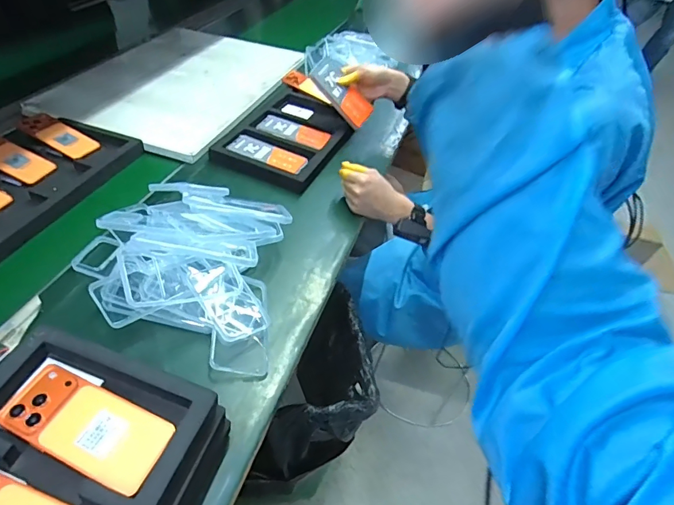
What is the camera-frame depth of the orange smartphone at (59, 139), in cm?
89.8
